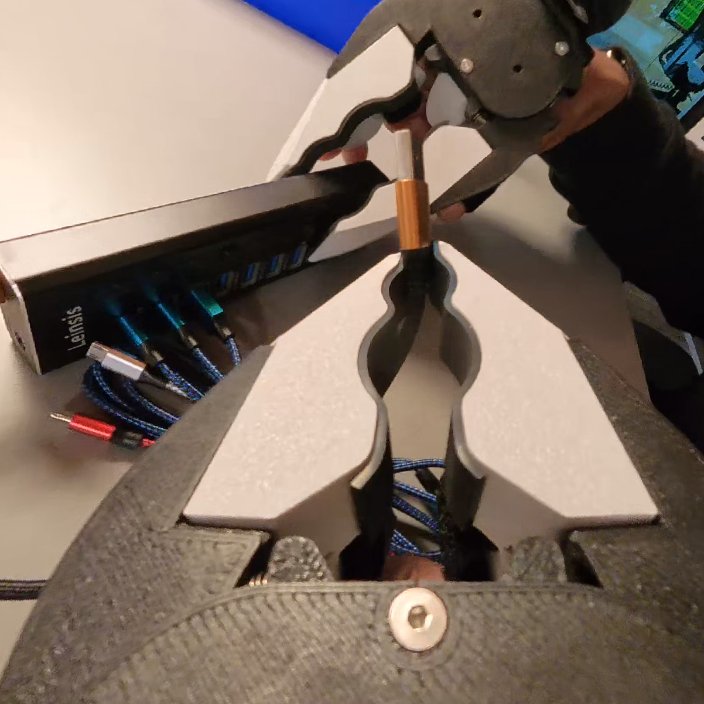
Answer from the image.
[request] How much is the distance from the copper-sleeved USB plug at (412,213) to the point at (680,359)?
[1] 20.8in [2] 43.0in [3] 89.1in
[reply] 1
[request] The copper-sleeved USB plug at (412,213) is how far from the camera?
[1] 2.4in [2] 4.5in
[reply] 2
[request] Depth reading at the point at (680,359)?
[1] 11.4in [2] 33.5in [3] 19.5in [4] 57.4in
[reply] 3
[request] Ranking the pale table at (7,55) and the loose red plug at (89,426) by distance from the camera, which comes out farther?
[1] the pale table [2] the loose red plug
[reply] 1
